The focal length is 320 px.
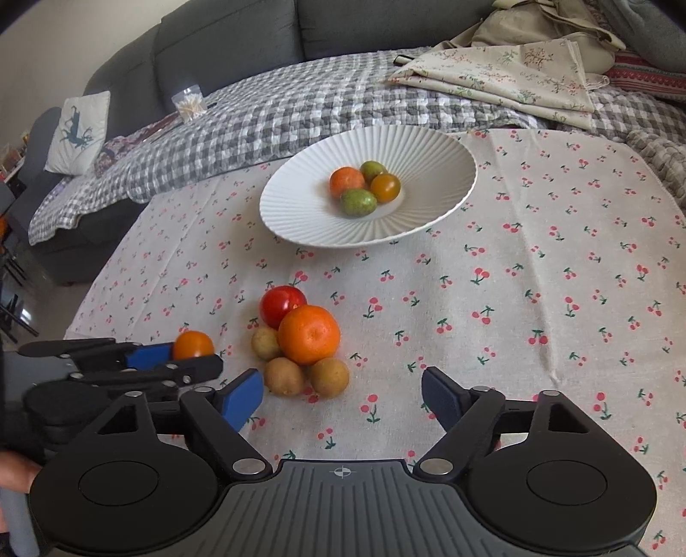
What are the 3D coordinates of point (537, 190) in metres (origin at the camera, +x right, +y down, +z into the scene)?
(0.199, -0.110, 0.273)

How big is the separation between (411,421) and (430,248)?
147 millimetres

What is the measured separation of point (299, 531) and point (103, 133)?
1.51m

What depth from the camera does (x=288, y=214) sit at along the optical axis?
0.30m

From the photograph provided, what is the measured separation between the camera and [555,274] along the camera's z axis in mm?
214

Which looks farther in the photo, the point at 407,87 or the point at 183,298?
the point at 407,87

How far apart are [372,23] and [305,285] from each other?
2.558ft

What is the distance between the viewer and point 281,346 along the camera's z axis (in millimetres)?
214

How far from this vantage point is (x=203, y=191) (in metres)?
0.46

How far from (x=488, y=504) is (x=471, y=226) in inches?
10.37

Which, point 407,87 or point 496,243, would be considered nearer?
point 496,243

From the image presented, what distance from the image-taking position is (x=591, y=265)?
0.21 metres

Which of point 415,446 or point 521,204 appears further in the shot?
point 521,204

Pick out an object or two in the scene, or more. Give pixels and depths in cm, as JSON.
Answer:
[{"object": "dark sofa", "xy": [240, 43], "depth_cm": 72.3}, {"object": "cherry-print tablecloth", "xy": [535, 279], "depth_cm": 21.6}]

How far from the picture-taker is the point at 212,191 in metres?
0.45

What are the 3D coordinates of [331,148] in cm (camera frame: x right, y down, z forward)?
(-1.5, -17.8, 35.6)

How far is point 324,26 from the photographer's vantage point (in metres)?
0.65

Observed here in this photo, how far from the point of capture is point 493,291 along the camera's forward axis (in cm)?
22.2
